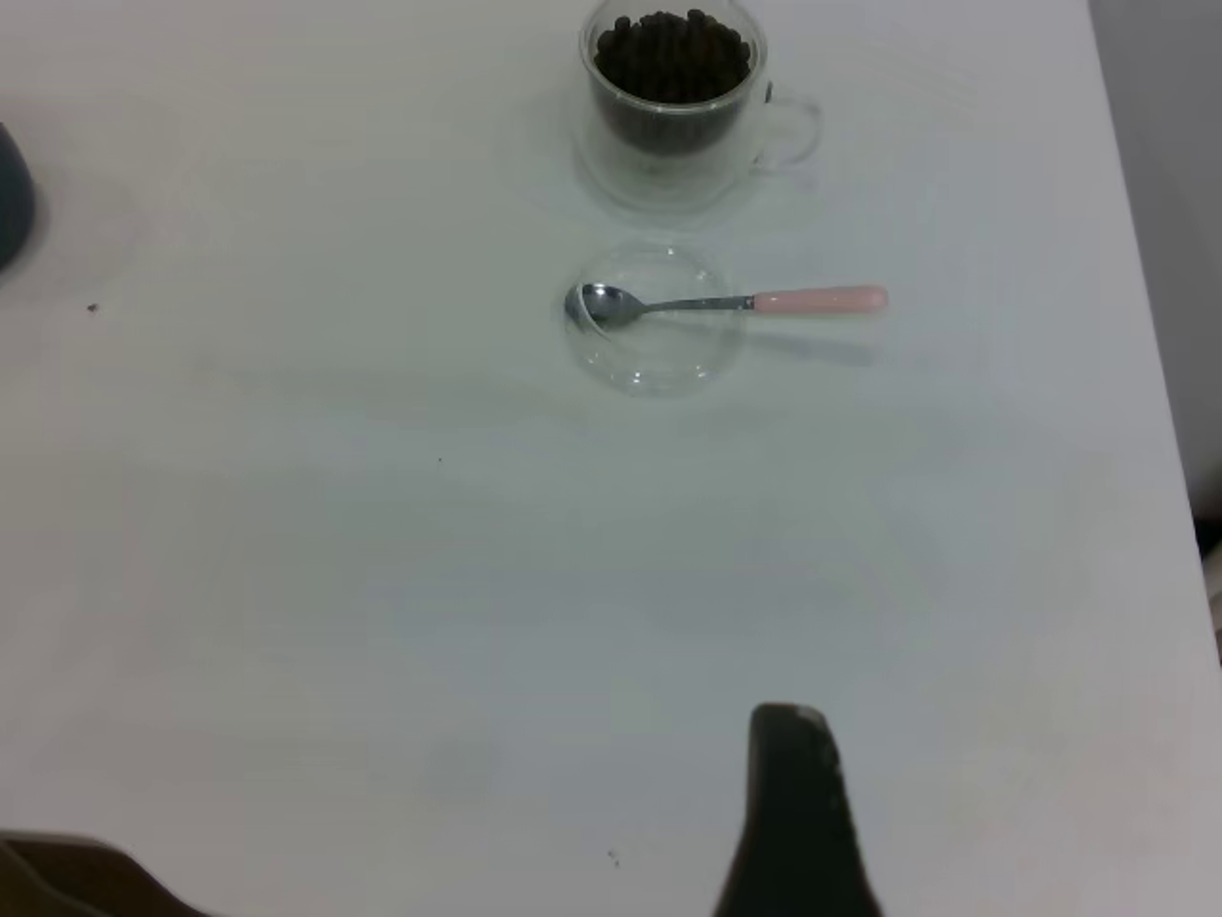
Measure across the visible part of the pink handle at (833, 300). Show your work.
True size ~ 6.0 cm
Edge pixels: (754, 304), (886, 298)
Apparent size = sqrt((886 - 754)**2 + (304 - 298)**2) = 132 px
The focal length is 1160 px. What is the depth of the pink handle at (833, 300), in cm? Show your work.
Distance from the camera = focal length * true size / apparent size = 1160 * 6.0 / 132 = 52.7 cm
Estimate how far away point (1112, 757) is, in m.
0.47
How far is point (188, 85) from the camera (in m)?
0.61
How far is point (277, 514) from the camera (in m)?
0.50
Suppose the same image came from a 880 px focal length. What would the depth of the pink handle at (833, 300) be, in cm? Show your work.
Distance from the camera = focal length * true size / apparent size = 880 * 6.0 / 132 = 40.0 cm
